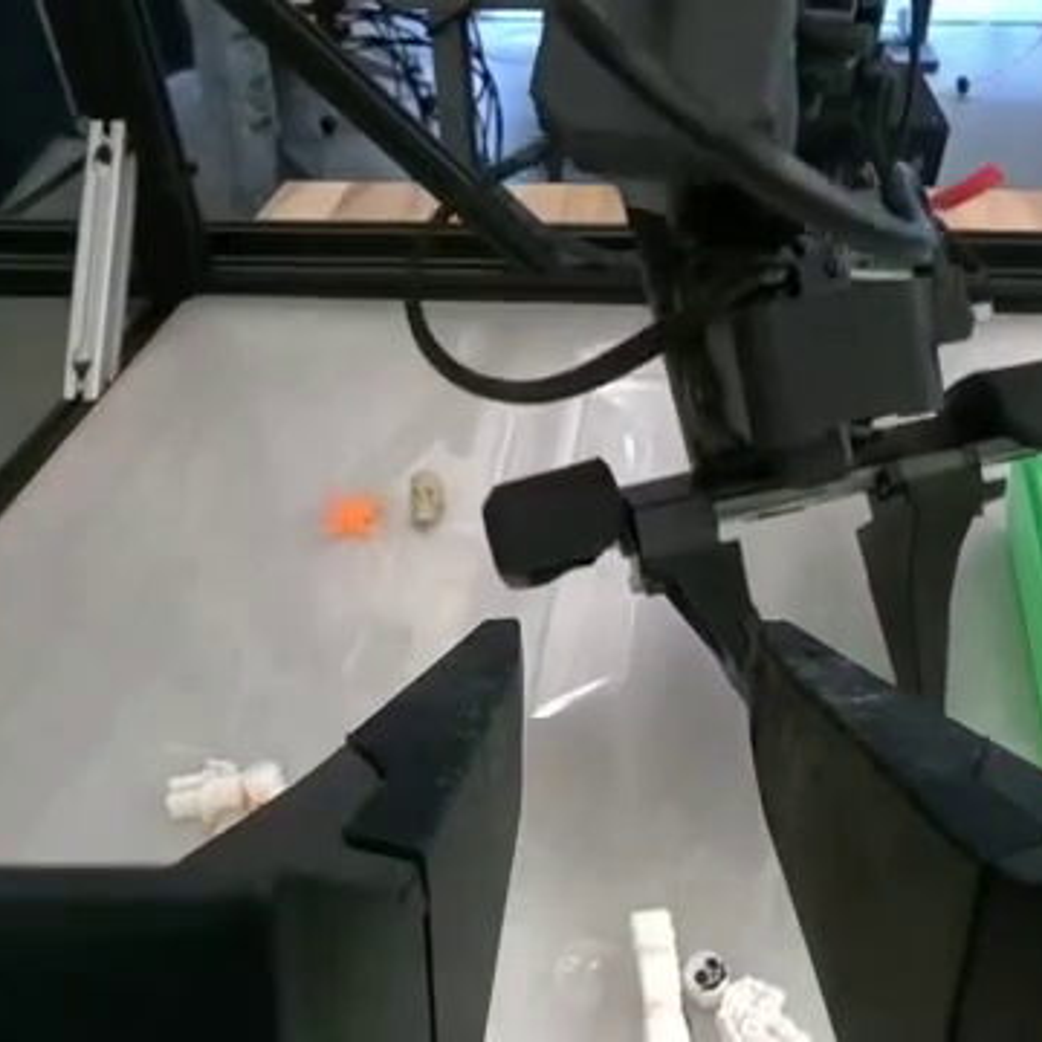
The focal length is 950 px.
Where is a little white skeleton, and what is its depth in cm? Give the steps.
Location: (215, 794)
Endpoints: (171, 819), (273, 764)
Span in pixels = sqrt((273 - 171)**2 + (819 - 764)**2) = 116 px
Real span ~ 3.4 cm
Depth = focal length * real span / span in pixels = 950 * 3.4 / 116 = 27.8 cm
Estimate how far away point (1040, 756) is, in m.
0.304
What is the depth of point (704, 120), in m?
0.203
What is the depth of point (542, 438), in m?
0.446
